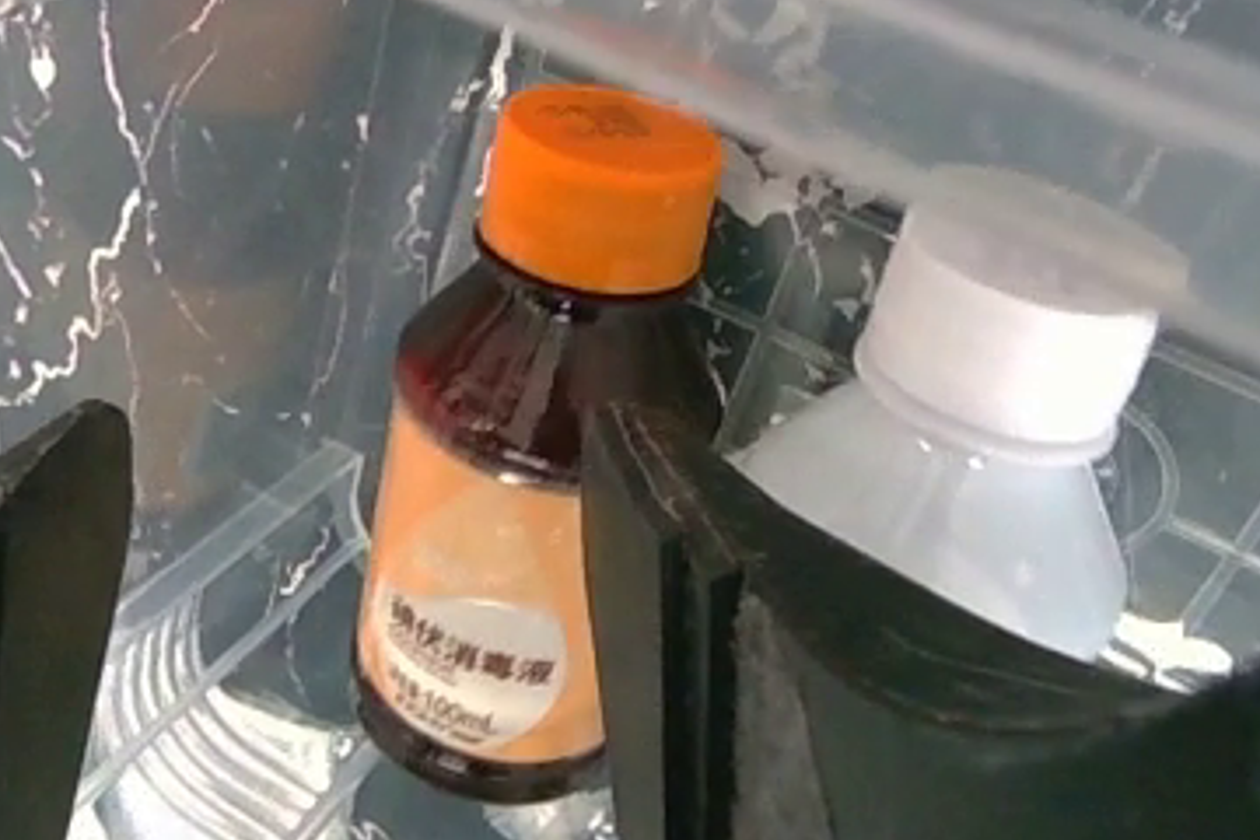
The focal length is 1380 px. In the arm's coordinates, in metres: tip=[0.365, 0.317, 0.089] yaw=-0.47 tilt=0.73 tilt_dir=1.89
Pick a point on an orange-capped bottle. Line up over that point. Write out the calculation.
Orange-capped bottle: at (572, 320)
Going straight down, the gripper lands at: (461, 349)
Gap right in the picture: about 0.011 m
Gap up in the picture: about 0.005 m
Picture right, in the arm's axes = (cos(yaw), sin(yaw)) = (cos(-0.47), sin(-0.47)) = (0.892, -0.453)
Picture up, in the arm's axes = (-sin(yaw), cos(yaw)) = (0.453, 0.892)
Move = gap right * picture right + gap up * picture up = 0.011 * (0.892, -0.453) + 0.005 * (0.453, 0.892) = (0.012, -0.001) m
New position = tip + move = (0.365, 0.317) + (0.012, -0.001) = (0.377, 0.316) m
Distance to move = sqrt(0.012^2 + (-0.001)^2) = 0.012 m
Lined up to begin with (within 0.02 m)? 0.012 < 0.02, so yes
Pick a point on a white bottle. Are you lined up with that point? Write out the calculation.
White bottle: at (999, 362)
Going straight down, the gripper lands at: (461, 349)
Gap right in the picture: about 0.059 m
Gap up in the picture: about 0.010 m
Picture right, in the arm's axes = (cos(yaw), sin(yaw)) = (cos(-0.47), sin(-0.47)) = (0.892, -0.453)
Picture up, in the arm's axes = (-sin(yaw), cos(yaw)) = (0.453, 0.892)
Move = gap right * picture right + gap up * picture up = 0.059 * (0.892, -0.453) + 0.010 * (0.453, 0.892) = (0.057, -0.018) m
New position = tip + move = (0.365, 0.317) + (0.057, -0.018) = (0.422, 0.299) m
Distance to move = sqrt(0.057^2 + (-0.018)^2) = 0.060 m
Lined up (within 0.02 m)? 0.060 >= 0.02, so no
